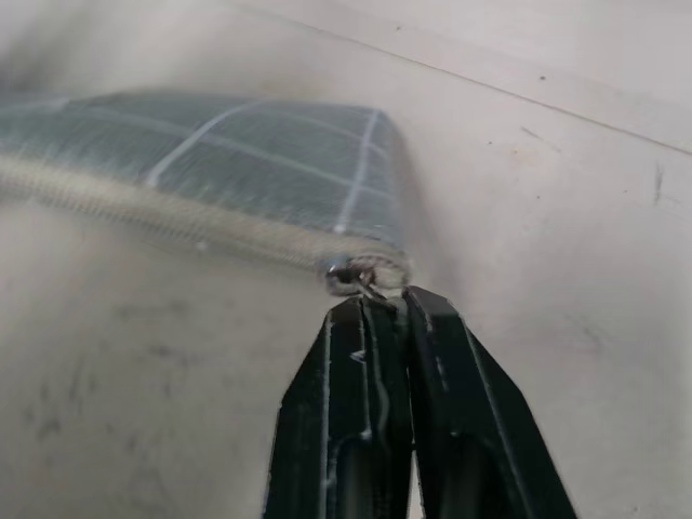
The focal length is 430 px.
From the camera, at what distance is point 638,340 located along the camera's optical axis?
0.139 metres

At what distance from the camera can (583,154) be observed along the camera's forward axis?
6.62 inches

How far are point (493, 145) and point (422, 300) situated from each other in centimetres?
11.4

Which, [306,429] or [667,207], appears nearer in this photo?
[306,429]

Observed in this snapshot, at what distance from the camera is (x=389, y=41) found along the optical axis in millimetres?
202

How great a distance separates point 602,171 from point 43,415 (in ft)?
0.739

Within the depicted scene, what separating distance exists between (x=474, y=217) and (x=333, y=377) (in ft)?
0.366

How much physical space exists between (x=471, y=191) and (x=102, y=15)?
0.681 feet

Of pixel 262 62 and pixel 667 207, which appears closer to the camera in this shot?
pixel 667 207

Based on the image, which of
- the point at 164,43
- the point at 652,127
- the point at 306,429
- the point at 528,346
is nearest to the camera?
the point at 306,429

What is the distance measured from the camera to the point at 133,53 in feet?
0.678

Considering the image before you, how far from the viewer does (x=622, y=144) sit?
0.554 ft

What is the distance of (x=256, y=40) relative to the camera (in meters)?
0.207

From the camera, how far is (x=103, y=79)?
19.9 centimetres

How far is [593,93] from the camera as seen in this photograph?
180 millimetres

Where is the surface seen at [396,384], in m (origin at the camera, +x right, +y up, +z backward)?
(0.009, -0.019, -0.066)

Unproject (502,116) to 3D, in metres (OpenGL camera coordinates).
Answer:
(0.068, 0.060, -0.178)

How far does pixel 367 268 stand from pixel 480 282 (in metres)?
0.077

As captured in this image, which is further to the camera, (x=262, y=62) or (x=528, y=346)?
(x=262, y=62)

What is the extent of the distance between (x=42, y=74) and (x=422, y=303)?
22.2 centimetres

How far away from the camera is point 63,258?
143 millimetres

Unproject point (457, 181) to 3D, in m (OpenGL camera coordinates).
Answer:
(0.045, 0.030, -0.165)

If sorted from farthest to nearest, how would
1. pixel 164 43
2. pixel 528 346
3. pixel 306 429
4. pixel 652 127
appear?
1. pixel 164 43
2. pixel 652 127
3. pixel 528 346
4. pixel 306 429
